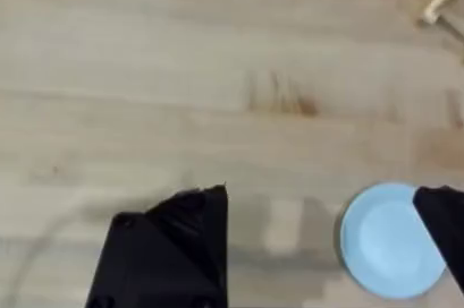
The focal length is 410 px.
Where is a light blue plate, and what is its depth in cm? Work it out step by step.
Position in the image: (391, 256)
Opposite edges: (366, 189), (408, 297)
Size in pixels = √((408 - 366)² + (297 - 189)²) = 116 px
Actual size ≈ 11.2 cm
Distance = focal length · actual size / size in pixels = 410 · 11.2 / 116 = 39.6 cm
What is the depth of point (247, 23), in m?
0.43
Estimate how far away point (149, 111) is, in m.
0.40
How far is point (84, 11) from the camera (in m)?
0.41
